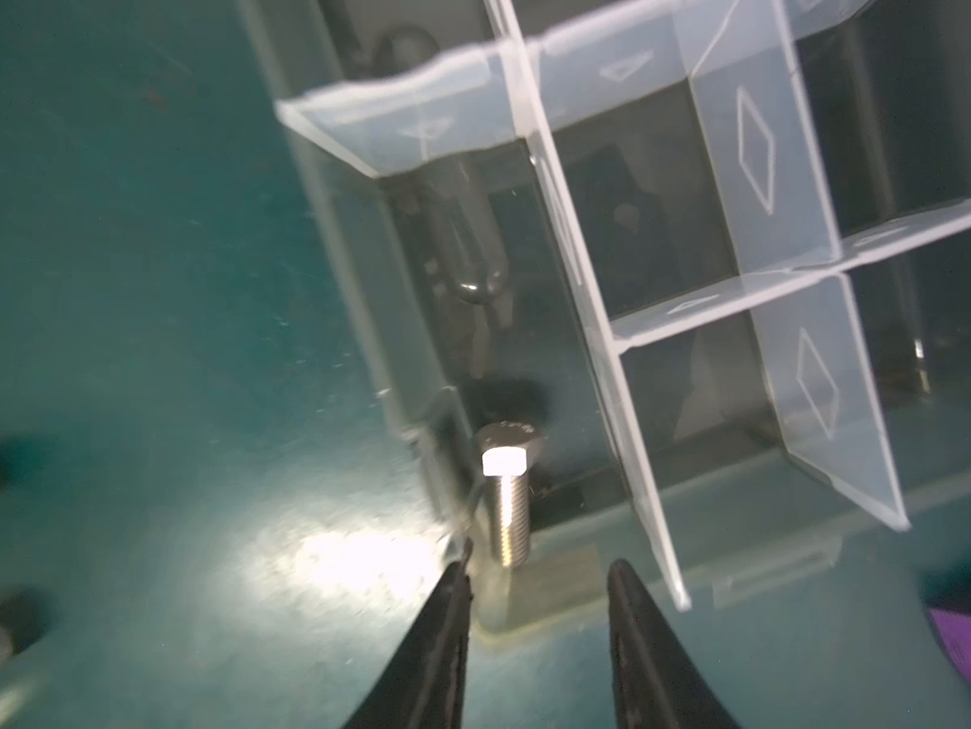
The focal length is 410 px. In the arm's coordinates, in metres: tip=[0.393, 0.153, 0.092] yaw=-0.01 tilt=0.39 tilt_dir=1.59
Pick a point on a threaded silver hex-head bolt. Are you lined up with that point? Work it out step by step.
Threaded silver hex-head bolt: pixel (506, 499)
Going straight down, the gripper lands at: (529, 483)
Error right in the picture ≈ -0.008 m
Error up in the picture ≈ -0.006 m
Picture right, in the arm's axes = (cos(yaw), sin(yaw)) = (cos(-0.01), sin(-0.01)) = (1.000, -0.010)
Picture up, in the arm's axes = (-sin(yaw), cos(yaw)) = (0.010, 1.000)
Move = error right × picture right + error up × picture up = -0.008 × (1.000, -0.010) + (-0.006) × (0.010, 1.000) = (-0.008, -0.006) m
Target = tip + move = (0.393, 0.153) + (-0.008, -0.006) = (0.385, 0.147) m
Distance to move = √((-0.008)² + (-0.006)²) = 0.010 m
Lined up (within 0.02 m)? 0.010 < 0.02, so yes
